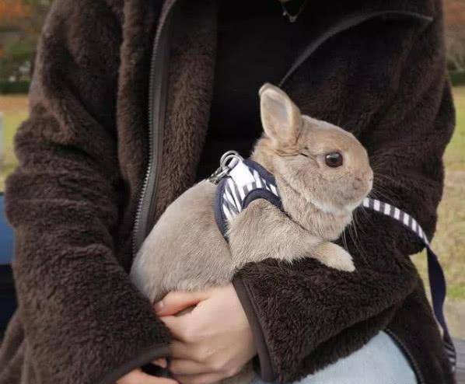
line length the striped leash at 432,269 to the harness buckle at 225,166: 23.2 centimetres
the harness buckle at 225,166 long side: 3.5 centimetres
